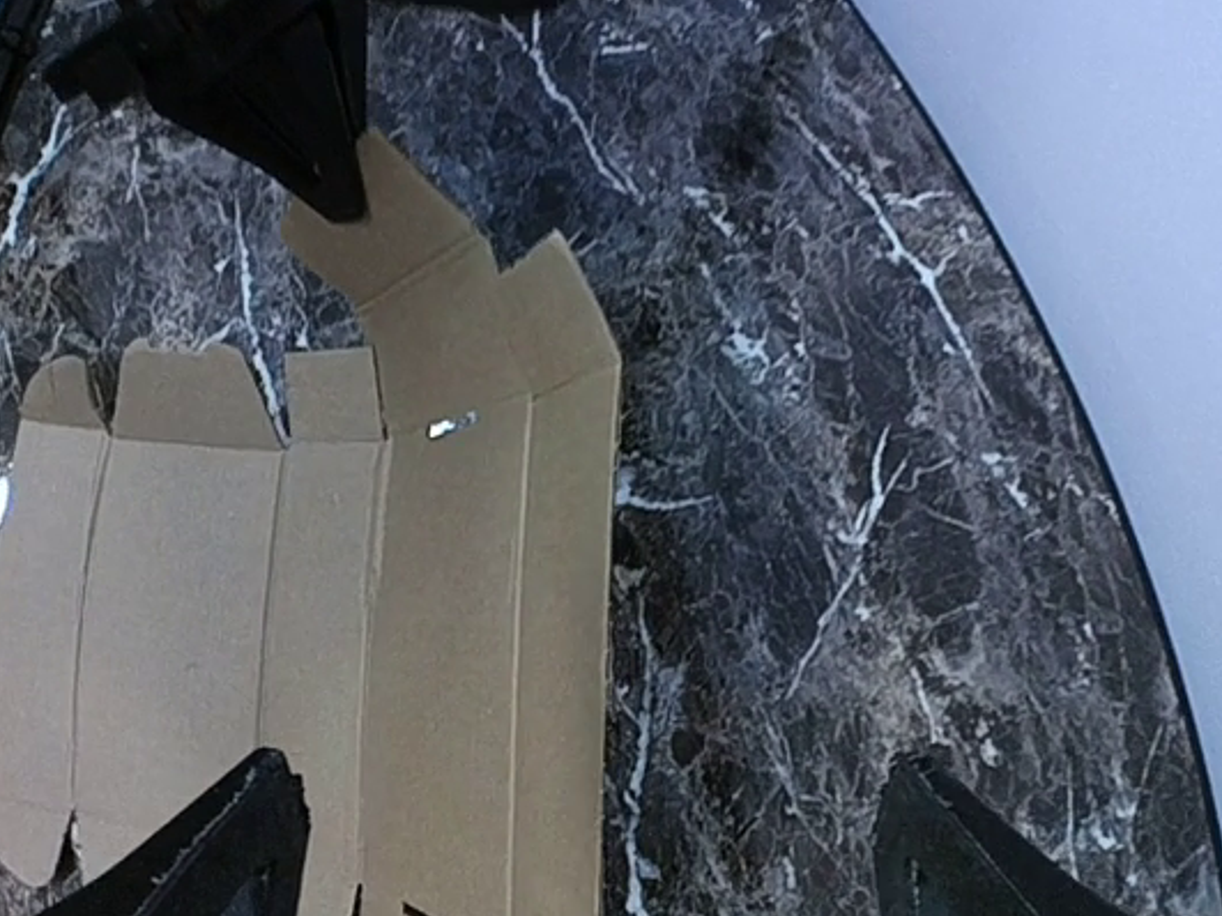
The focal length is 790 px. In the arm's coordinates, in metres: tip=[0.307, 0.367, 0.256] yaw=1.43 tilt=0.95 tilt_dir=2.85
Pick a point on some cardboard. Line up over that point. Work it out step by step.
Cardboard: pixel (369, 594)
Where the gripper would land: (502, 794)
Offset right in the image ≈ -0.051 m
Offset up in the image ≈ 0.081 m
Image right, in the arm's axes = (cos(yaw), sin(yaw)) = (cos(1.43), sin(1.43)) = (0.140, 0.990)
Image up, in the arm's axes = (-sin(yaw), cos(yaw)) = (-0.990, 0.140)
Move = offset right × image right + offset up × image up = -0.051 × (0.140, 0.990) + 0.081 × (-0.990, 0.140) = (-0.087, -0.039) m
Target = tip + move = (0.307, 0.367) + (-0.087, -0.039) = (0.220, 0.328) m
Distance to move = √((-0.087)² + (-0.039)²) = 0.095 m
Lined up already (within 0.02 m)? 0.095 ≥ 0.02, so no
